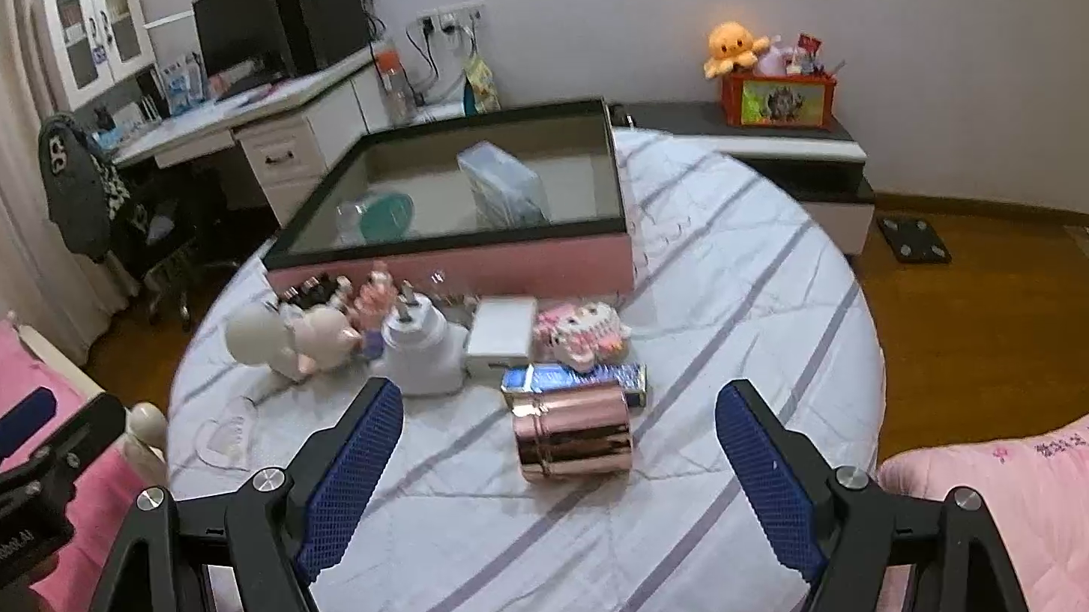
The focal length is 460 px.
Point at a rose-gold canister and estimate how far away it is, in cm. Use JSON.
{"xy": [575, 431], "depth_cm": 19.5}
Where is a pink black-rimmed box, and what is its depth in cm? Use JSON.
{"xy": [575, 255], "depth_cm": 29.6}
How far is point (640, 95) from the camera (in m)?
1.42
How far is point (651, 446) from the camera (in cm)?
21.8
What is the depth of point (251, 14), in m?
1.21
